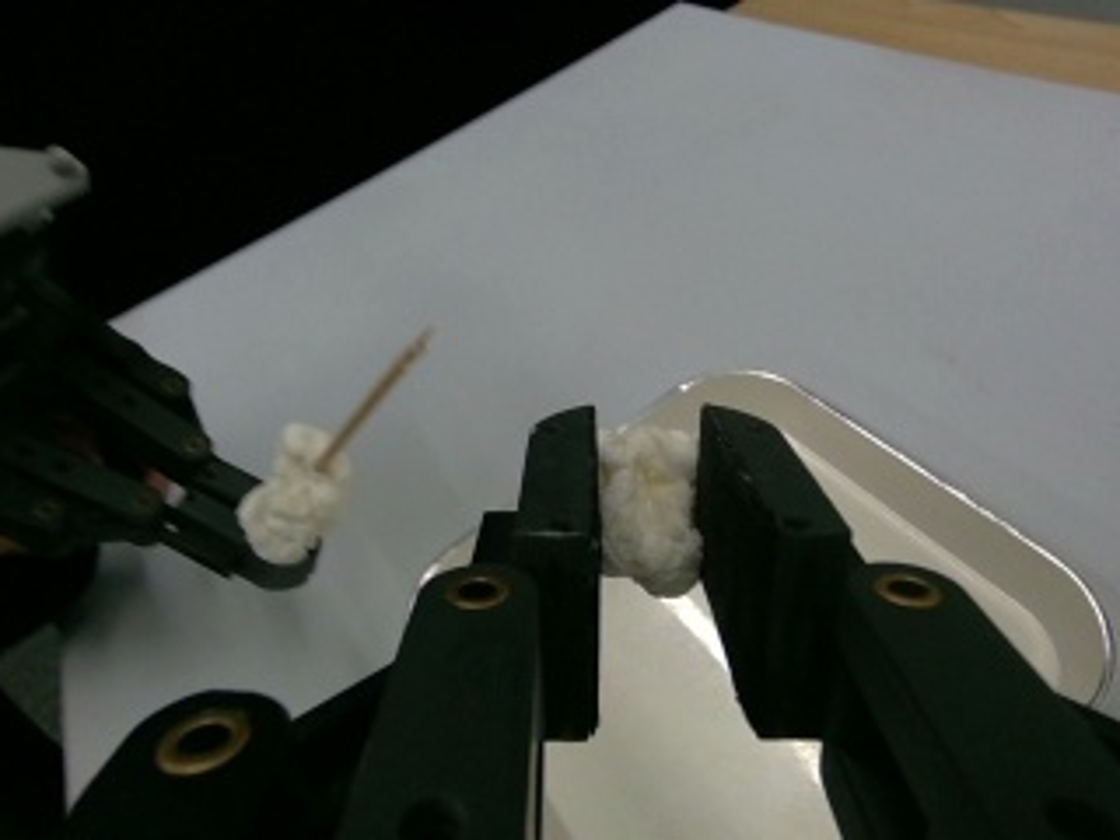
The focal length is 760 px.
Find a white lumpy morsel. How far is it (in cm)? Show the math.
Location: (292, 505)
Edge pixels: (267, 479), (333, 518)
Size in pixels = √((333 − 267)² + (518 − 479)²) = 77 px
True size ≈ 1.9 cm
Depth = focal length × true size / size in pixels = 760 × 1.9 / 77 = 18.8 cm
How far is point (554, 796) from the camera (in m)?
0.198
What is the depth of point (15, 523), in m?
0.193
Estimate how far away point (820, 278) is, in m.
0.307
